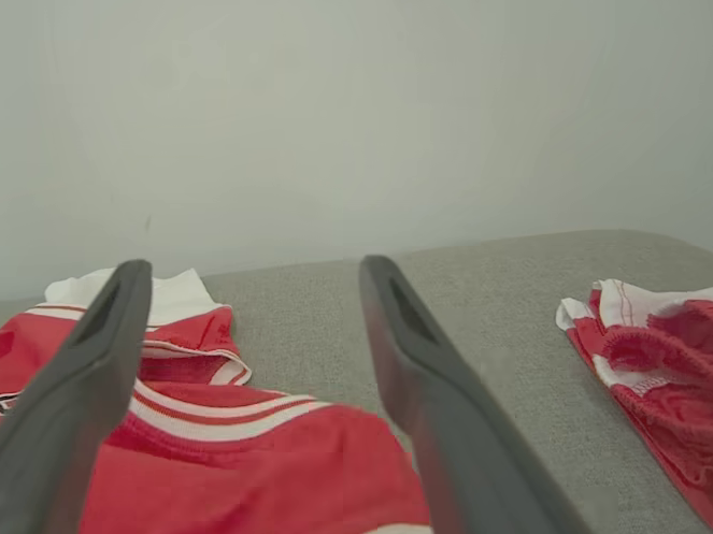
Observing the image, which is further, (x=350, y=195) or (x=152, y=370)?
(x=350, y=195)

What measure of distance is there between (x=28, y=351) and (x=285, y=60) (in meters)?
0.37

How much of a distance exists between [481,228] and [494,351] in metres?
0.32

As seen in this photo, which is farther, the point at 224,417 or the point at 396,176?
the point at 396,176

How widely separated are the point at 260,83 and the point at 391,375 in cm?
49.2

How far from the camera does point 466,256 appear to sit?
0.45 meters

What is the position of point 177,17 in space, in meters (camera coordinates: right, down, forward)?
(-0.175, -0.248, 0.488)

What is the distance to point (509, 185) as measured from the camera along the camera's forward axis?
60.7 centimetres

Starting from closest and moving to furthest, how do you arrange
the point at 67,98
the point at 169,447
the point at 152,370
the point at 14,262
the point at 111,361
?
the point at 111,361, the point at 169,447, the point at 152,370, the point at 67,98, the point at 14,262

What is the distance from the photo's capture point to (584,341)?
0.32 m

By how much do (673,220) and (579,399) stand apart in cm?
46.0

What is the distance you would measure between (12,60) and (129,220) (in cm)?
20.3

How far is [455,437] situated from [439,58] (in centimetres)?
52.7

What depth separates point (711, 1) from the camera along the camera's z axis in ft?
1.82

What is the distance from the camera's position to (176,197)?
22.09 inches

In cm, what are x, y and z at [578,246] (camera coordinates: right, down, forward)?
(18.1, -1.8, 46.1)

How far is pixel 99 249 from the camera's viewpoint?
0.57 m

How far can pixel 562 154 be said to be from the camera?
1.971ft

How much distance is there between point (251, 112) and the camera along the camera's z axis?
535 millimetres

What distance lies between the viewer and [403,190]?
1.947 ft

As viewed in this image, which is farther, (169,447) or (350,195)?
(350,195)

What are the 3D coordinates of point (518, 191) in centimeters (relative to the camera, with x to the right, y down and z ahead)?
(17.9, -8.5, 61.2)

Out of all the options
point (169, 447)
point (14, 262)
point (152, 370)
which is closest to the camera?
point (169, 447)
